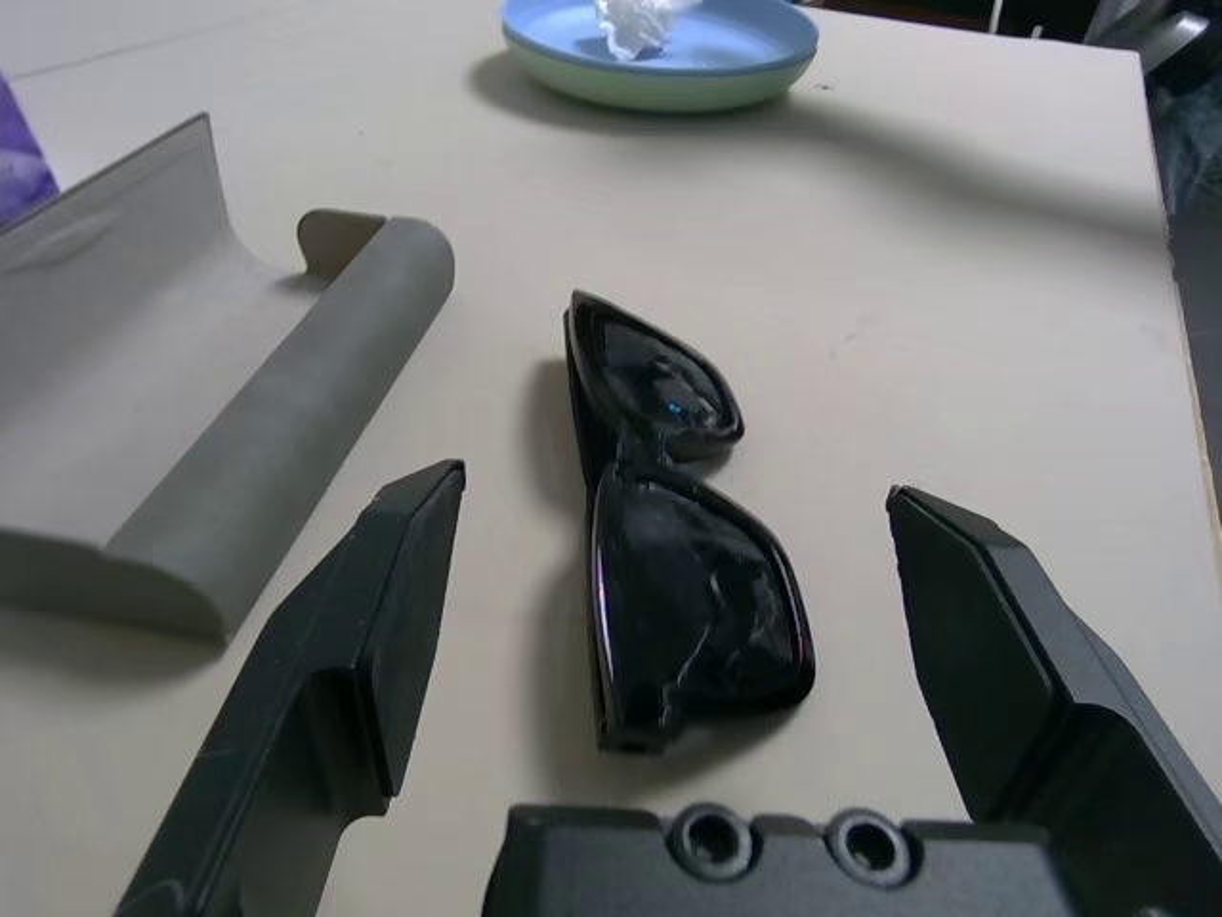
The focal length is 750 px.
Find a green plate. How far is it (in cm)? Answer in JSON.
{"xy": [661, 86], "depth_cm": 40.6}
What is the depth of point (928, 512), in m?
0.11
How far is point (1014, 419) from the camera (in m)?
0.24
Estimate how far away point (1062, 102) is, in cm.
45.2
